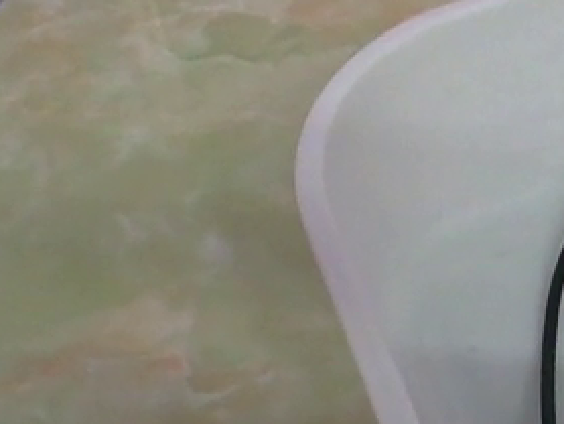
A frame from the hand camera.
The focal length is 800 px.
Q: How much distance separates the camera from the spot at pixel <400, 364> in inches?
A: 7.6in.
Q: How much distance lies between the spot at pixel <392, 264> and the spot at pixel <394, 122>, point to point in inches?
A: 1.5in.
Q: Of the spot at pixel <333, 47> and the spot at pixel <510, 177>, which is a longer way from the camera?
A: The spot at pixel <333, 47>.
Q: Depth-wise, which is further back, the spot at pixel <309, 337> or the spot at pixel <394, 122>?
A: The spot at pixel <309, 337>.
